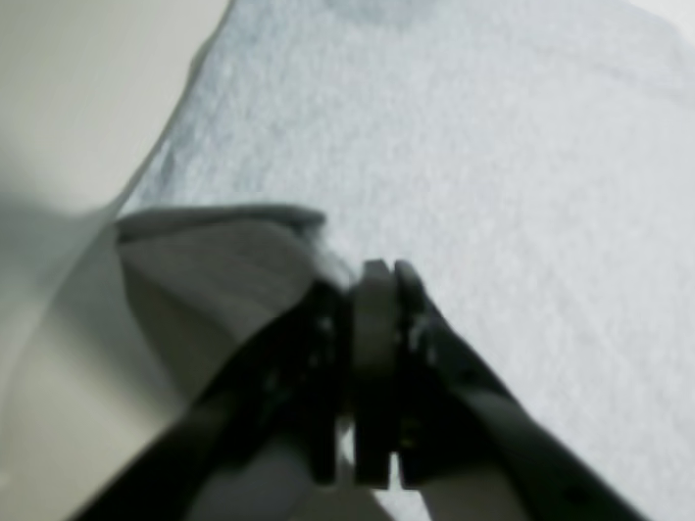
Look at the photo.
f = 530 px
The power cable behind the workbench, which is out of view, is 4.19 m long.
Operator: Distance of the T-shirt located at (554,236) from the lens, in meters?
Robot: 0.279 metres
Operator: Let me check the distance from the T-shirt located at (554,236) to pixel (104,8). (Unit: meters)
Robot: 0.239 metres
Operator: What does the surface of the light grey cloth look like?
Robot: It has a fine, mottled heather-like texture.
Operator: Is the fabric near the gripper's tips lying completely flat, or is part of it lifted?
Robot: Part of the fabric is lifted and folded up near the gripper's tips.
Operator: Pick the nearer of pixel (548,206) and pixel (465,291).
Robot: pixel (465,291)
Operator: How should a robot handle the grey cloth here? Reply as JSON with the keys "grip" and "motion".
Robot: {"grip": "pinch the raised edge gently but firmly", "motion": "lift slowly and avoid dragging or bunching the fabric"}
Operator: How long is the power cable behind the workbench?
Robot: 4.19 m
